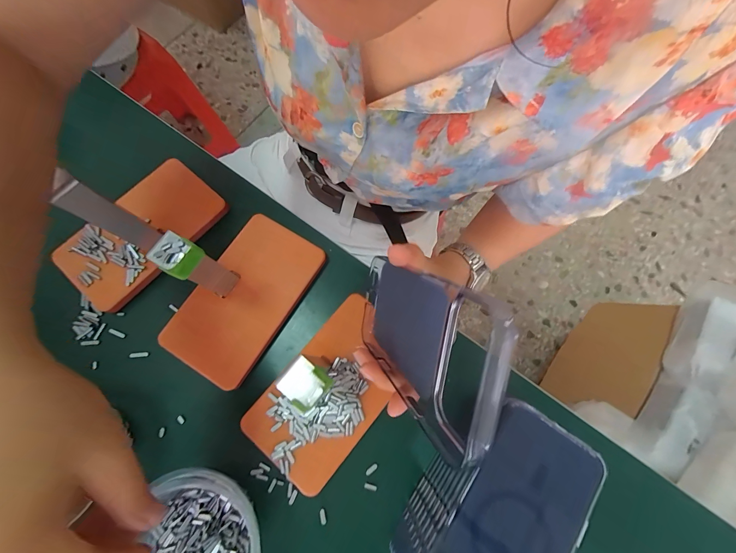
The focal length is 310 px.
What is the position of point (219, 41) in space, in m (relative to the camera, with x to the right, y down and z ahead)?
(-0.631, -0.994, 1.310)

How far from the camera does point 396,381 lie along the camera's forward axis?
8.74 inches

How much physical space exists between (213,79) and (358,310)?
54.71 inches

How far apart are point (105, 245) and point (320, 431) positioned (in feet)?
1.021

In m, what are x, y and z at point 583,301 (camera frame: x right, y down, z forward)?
(0.754, 0.089, 1.082)

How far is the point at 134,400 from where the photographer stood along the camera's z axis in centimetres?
31.2

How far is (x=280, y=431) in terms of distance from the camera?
296mm

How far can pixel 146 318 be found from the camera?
347 millimetres

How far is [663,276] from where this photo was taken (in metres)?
1.088

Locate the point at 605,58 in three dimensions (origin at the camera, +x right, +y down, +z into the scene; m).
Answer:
(0.121, -0.111, 0.157)

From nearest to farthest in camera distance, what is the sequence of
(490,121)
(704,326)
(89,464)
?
(89,464) → (490,121) → (704,326)

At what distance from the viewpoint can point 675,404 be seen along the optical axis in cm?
54.2

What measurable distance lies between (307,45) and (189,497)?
363mm

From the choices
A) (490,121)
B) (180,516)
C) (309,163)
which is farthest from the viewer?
(309,163)

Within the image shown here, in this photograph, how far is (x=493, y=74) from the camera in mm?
179

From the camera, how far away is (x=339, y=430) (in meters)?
0.296

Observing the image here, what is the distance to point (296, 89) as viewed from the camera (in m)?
0.238

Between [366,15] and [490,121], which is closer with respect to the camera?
[366,15]

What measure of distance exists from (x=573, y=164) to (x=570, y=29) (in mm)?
102

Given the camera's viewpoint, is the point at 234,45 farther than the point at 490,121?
Yes

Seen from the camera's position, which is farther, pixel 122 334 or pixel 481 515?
pixel 122 334

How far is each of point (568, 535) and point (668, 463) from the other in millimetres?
467

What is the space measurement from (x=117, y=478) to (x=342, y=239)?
1.249 feet
